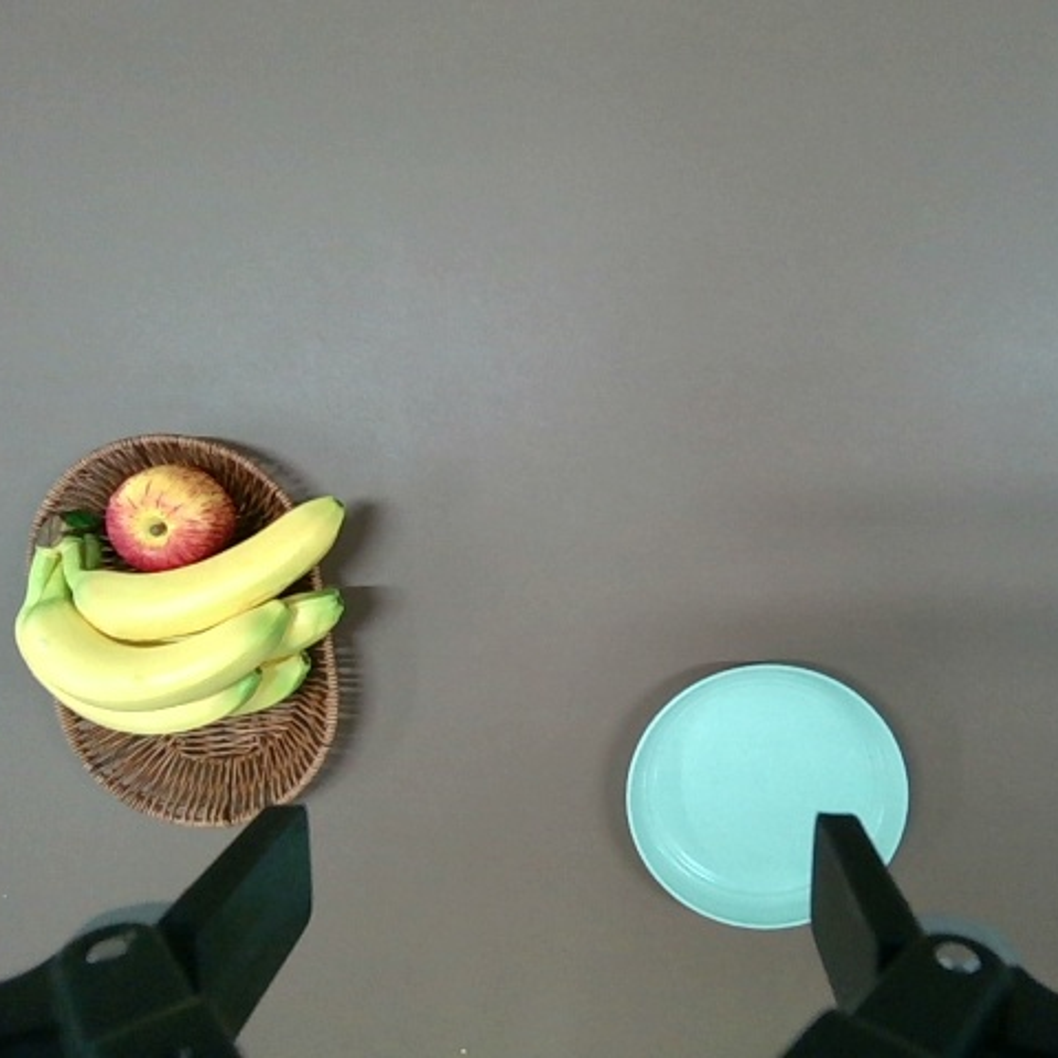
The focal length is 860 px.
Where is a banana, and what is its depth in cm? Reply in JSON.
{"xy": [142, 607], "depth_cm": 53.2}
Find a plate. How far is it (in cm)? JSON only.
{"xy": [765, 748], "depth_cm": 61.8}
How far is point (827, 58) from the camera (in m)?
0.560
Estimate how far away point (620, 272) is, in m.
0.581
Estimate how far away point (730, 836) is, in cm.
62.8
